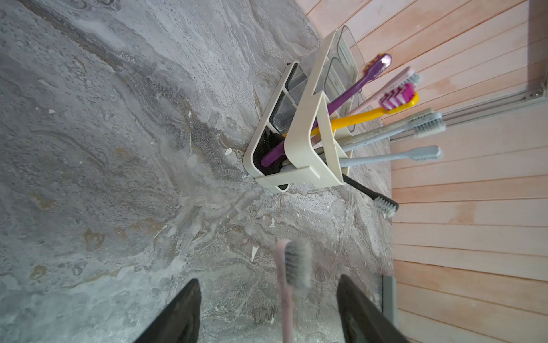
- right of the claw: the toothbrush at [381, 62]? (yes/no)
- yes
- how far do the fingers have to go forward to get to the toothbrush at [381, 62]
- 14.5 cm
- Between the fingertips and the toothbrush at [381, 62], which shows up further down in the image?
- the fingertips
